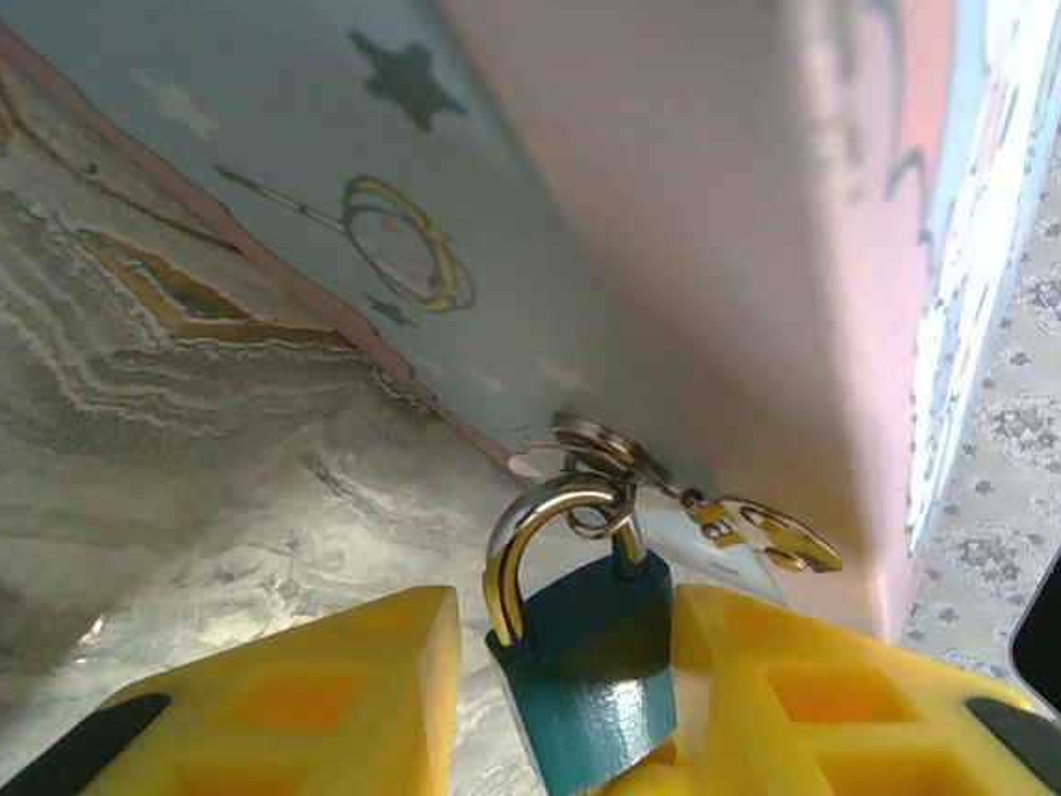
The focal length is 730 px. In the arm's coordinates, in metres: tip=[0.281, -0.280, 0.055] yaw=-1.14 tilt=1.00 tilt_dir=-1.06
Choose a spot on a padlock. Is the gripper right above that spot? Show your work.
Padlock: pixel (579, 652)
Going straight down, the gripper lands at: (564, 625)
Error right in the picture ≈ -0.003 m
Error up in the picture ≈ 0.000 m
Picture right, in the arm's axes = (cos(yaw), sin(yaw)) = (cos(-1.14), sin(-1.14)) = (0.418, -0.909)
Picture up, in the arm's axes = (-sin(yaw), cos(yaw)) = (0.909, 0.418)
Move = error right × picture right + error up × picture up = -0.003 × (0.418, -0.909) + 0.000 × (0.909, 0.418) = (-0.001, 0.003) m
Goal = tip + move = (0.281, -0.280) + (-0.001, 0.003) = (0.280, -0.277) m
Distance to move = √((-0.001)² + 0.003²) = 0.003 m
Lined up (within 0.02 m)? 0.003 < 0.02, so yes
